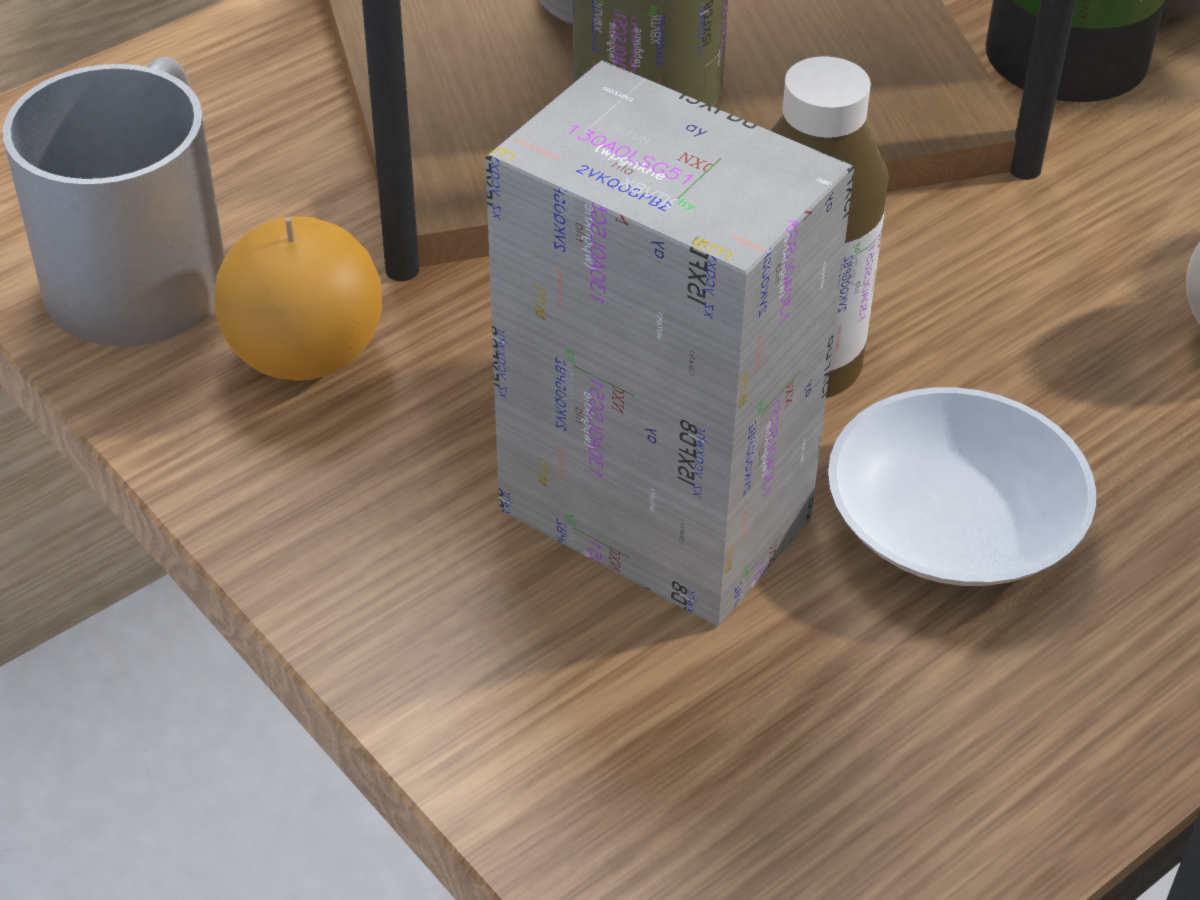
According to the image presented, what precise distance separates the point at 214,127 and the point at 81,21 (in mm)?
490

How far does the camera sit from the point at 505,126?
0.900 meters

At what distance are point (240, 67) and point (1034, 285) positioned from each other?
1.234 ft

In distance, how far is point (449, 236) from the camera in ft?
2.799

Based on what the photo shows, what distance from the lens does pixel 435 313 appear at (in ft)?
2.760

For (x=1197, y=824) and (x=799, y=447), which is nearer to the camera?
(x=1197, y=824)

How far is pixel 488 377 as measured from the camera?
2.676 ft

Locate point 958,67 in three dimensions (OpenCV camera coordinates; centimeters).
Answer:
(16.1, -17.2, 93.3)

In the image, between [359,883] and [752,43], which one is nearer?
[752,43]

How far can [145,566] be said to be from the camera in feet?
5.646

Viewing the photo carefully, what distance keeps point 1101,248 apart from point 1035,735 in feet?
0.854

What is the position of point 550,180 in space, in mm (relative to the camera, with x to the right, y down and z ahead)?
(-15, -83, 639)

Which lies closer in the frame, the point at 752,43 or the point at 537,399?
the point at 537,399

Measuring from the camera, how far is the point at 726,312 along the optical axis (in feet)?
2.051

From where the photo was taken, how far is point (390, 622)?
2.393 ft

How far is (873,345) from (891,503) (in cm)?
9.0

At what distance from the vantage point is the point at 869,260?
769 millimetres
